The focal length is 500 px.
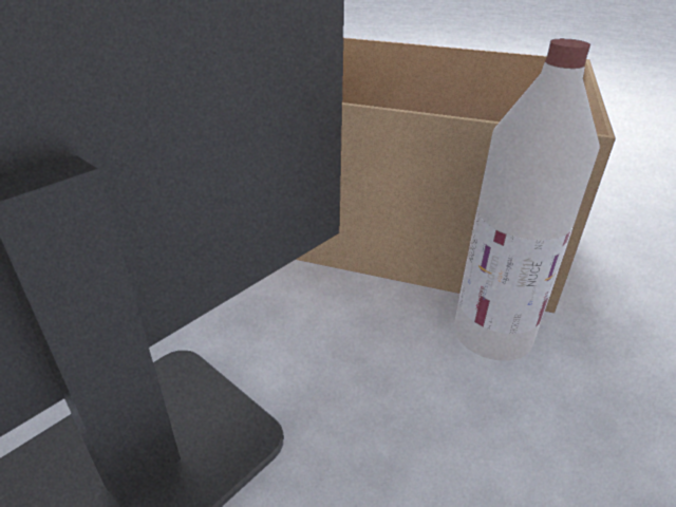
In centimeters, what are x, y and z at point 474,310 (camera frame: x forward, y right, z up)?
(52.1, 14.1, -5.8)

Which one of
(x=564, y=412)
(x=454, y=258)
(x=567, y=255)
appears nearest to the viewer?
(x=564, y=412)

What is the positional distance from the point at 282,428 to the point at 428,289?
0.858 ft

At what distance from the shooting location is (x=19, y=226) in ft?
0.829

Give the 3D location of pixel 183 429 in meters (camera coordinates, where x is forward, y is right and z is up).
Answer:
(0.452, -0.139, -0.157)

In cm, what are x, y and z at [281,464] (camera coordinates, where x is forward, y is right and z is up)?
(43.6, -4.9, -18.2)

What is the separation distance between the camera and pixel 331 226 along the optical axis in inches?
19.88

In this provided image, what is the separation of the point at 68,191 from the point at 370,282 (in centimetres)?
42.7

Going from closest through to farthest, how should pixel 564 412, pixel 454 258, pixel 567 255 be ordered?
pixel 564 412 → pixel 567 255 → pixel 454 258

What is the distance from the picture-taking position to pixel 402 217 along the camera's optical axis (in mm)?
592

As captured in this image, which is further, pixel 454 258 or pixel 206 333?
pixel 454 258

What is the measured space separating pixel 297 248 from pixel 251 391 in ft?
0.493

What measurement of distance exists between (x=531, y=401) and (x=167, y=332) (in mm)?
349

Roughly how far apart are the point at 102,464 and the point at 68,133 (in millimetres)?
233

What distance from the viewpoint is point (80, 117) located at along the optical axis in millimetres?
280

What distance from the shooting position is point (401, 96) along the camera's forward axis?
0.812 m

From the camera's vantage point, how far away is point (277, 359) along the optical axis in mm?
534

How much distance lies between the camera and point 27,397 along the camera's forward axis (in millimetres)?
325

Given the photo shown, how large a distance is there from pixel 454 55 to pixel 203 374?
575mm

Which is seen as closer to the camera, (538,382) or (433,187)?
(538,382)

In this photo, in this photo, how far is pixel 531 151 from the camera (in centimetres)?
40.9

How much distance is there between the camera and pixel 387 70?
79.6cm
